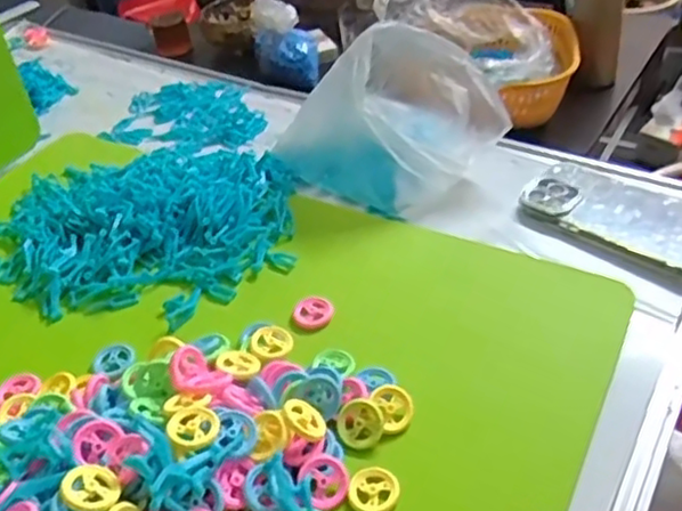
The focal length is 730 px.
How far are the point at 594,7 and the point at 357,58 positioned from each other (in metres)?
0.425

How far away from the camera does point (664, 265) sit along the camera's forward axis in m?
0.549

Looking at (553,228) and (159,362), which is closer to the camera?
(159,362)

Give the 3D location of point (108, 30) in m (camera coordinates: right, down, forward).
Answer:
(-0.455, -0.443, 1.400)

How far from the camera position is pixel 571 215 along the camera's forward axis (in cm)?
59.2

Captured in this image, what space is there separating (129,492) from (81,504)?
0.032 metres

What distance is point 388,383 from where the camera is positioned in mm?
482

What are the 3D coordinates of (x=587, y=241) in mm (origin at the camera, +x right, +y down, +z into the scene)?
(198, -12, 579)

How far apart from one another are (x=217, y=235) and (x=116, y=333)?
0.110 m

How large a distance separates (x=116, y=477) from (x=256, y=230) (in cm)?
25.0

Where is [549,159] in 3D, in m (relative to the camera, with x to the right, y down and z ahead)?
(0.192, -0.090, 0.661)

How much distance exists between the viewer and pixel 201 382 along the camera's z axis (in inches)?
18.23

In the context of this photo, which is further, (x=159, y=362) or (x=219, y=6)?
(x=219, y=6)

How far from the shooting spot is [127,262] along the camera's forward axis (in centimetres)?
58.7

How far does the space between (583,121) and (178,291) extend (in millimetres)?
656

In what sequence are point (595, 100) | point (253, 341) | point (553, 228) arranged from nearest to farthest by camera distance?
point (253, 341) → point (553, 228) → point (595, 100)

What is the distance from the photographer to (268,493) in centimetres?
42.1

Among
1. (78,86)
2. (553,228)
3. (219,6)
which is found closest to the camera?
(553,228)

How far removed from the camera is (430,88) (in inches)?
26.33

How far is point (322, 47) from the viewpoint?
1060 mm

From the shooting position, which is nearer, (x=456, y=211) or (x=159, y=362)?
(x=159, y=362)

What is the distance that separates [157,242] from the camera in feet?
1.971

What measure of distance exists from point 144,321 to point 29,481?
0.166 m
